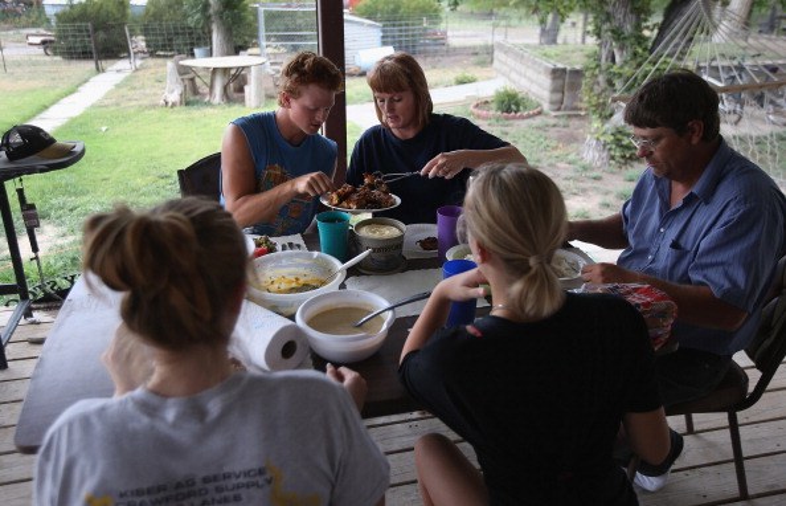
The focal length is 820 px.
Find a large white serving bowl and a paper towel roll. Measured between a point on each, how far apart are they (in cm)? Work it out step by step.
Large white serving bowl: at (344, 342), depth: about 214.2 cm
Paper towel roll: at (266, 341), depth: about 204.1 cm
Difference across the image: about 18.8 cm
Depth difference = 214.2 - 204.1 = 10.1 cm
Straight-line distance = sqrt(difference across the image^2 + depth difference^2) = sqrt(18.8^2 + 10.1^2) = 21.3 cm
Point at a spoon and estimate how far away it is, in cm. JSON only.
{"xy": [392, 306], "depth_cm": 229.3}
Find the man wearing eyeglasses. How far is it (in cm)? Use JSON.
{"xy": [692, 233], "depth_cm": 262.4}
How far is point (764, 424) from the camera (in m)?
3.44
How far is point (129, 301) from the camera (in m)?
1.62
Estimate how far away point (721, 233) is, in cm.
247.3
